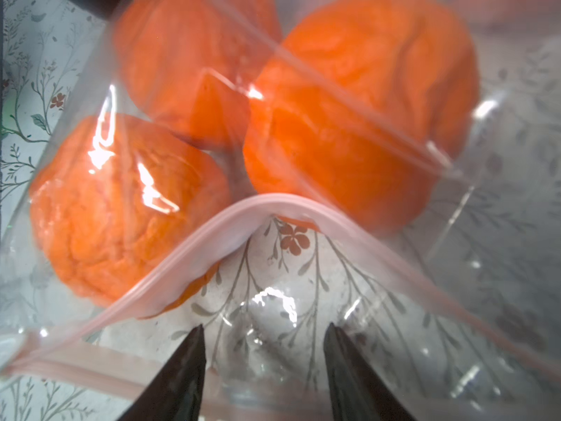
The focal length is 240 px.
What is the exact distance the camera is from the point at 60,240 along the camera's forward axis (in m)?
0.08

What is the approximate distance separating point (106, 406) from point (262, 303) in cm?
8.7

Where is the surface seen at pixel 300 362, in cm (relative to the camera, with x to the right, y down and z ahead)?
(0.8, 5.8, 9.9)

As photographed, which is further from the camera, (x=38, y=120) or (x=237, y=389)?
(x=38, y=120)

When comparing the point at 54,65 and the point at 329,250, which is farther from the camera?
the point at 54,65

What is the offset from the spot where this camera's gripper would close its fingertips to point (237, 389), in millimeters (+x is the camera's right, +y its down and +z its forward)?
(-14, 22, 4)

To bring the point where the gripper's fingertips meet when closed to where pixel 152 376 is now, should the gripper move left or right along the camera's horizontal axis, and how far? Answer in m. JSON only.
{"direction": "left", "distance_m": 0.056}

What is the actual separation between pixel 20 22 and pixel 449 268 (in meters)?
0.46

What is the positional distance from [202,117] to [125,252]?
5.5 cm

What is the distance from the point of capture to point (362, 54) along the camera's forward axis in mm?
72

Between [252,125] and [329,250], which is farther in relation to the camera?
[329,250]

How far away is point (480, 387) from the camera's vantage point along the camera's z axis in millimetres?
87

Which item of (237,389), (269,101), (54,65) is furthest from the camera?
(54,65)

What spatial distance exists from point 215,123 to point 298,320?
3.35 inches

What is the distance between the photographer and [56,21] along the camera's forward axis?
0.23 meters

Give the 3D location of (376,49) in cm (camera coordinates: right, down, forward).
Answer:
(2.8, -4.5, 7.2)

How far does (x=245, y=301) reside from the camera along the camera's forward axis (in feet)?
0.36

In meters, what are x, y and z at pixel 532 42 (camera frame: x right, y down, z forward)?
(0.125, -0.078, 0.123)

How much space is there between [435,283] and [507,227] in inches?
1.43

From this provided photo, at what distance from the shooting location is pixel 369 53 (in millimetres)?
71

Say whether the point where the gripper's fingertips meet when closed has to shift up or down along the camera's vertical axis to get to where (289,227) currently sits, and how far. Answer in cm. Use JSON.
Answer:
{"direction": "up", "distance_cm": 4.1}

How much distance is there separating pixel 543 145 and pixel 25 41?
433 mm

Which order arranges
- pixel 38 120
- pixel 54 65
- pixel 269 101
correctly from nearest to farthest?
pixel 269 101, pixel 38 120, pixel 54 65

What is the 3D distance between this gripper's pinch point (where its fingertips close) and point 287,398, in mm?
22

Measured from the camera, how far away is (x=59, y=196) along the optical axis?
85 mm

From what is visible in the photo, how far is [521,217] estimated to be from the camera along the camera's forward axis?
10.0 cm

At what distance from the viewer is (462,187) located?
0.11 meters
